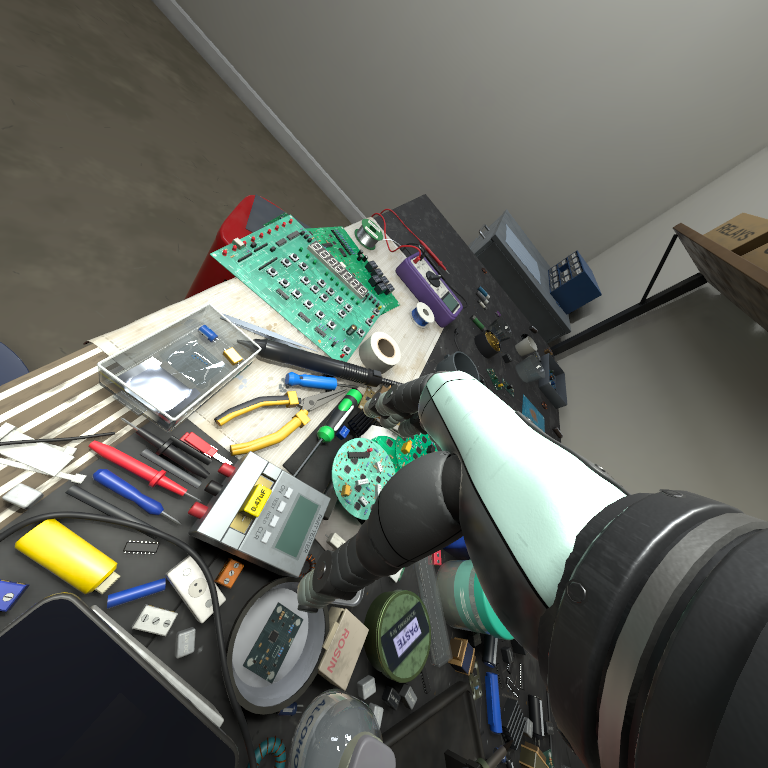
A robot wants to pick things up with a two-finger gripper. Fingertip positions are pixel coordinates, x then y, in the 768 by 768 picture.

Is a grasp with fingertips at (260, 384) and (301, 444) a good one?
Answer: Yes

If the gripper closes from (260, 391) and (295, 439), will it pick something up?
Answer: Yes

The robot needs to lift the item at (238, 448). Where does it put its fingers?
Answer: [[272, 390], [301, 435]]

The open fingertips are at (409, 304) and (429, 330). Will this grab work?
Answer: Yes

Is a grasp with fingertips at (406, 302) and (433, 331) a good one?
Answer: Yes

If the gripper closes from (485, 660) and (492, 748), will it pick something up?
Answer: No

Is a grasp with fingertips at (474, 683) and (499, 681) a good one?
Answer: Yes

